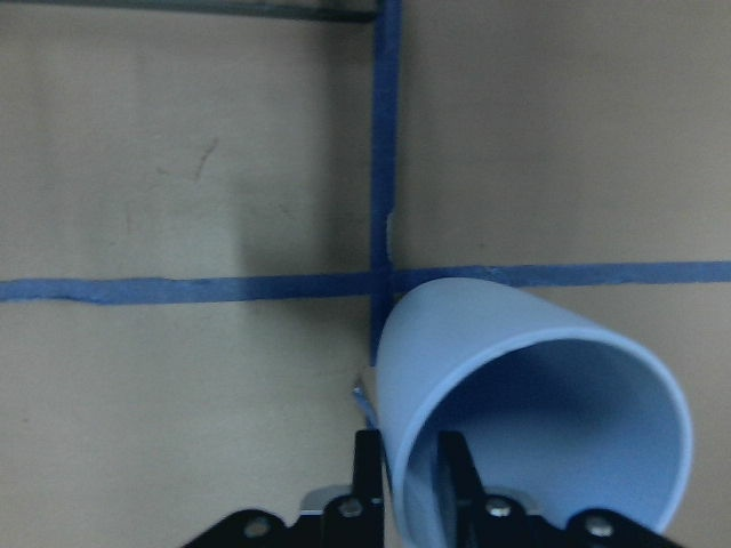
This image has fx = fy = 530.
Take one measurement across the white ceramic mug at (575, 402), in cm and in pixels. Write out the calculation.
Physical size ≈ 8.8 cm
Endpoints: (380, 418), (682, 394)
Apparent size = sqrt((682 - 380)^2 + (418 - 394)^2) = 303 px
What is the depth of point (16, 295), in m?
0.207
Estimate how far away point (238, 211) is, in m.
0.211
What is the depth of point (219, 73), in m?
0.199
